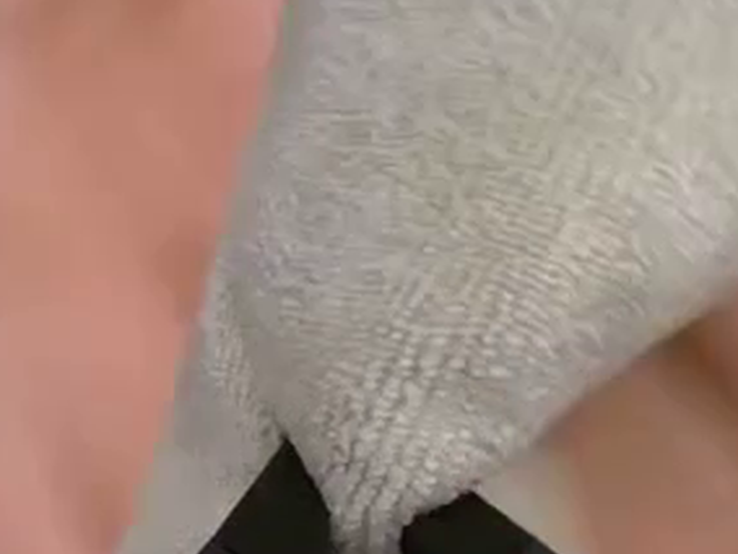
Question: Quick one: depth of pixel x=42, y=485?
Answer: 0.33 metres

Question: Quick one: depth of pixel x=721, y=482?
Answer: 0.19 metres

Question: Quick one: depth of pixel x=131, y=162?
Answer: 0.31 metres

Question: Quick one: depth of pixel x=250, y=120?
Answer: 0.28 metres

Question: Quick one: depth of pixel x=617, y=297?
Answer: 0.10 metres

